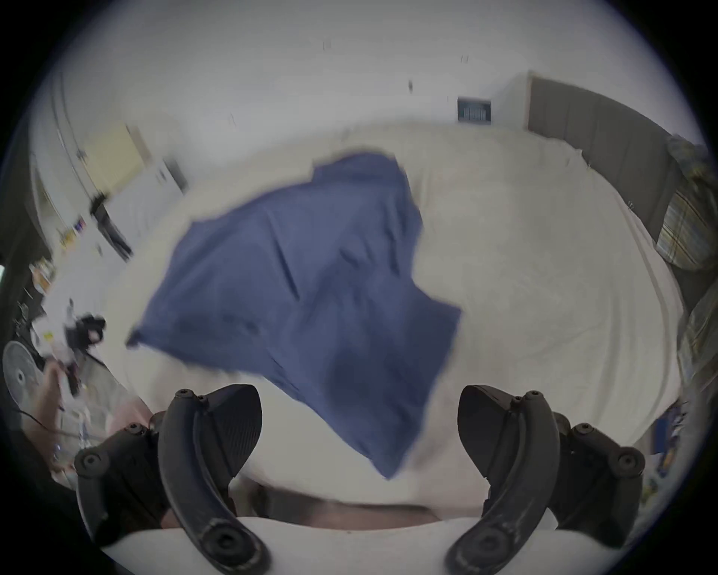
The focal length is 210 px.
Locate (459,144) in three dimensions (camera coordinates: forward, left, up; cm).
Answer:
(50.0, -30.1, 43.2)

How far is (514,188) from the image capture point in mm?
323

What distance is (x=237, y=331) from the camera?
0.279 m

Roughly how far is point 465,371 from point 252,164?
3.772ft

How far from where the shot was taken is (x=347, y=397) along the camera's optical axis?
199 mm

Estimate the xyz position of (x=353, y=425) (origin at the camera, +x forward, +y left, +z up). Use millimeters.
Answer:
(182, 6, -135)

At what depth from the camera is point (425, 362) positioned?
0.204 m

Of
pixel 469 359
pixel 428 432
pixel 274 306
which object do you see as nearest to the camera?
pixel 428 432

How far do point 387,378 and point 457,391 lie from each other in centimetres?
7.2

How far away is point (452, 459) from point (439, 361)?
10.1 cm

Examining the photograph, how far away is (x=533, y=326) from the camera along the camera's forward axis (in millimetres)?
190

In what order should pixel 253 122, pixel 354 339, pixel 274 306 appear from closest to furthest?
pixel 354 339, pixel 274 306, pixel 253 122

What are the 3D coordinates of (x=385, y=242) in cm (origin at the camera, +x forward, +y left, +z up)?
(29.6, -3.8, 6.5)

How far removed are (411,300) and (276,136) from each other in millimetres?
1196

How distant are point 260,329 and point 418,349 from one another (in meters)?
0.210

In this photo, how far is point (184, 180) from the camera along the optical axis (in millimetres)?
1111

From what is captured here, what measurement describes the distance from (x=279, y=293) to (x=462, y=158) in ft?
1.694

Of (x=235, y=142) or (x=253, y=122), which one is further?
(x=235, y=142)

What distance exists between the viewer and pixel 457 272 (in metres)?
0.254

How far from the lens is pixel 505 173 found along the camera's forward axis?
0.359 m

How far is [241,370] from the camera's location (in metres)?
0.250

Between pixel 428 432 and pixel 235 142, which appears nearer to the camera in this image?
pixel 428 432

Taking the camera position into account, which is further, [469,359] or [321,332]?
[321,332]
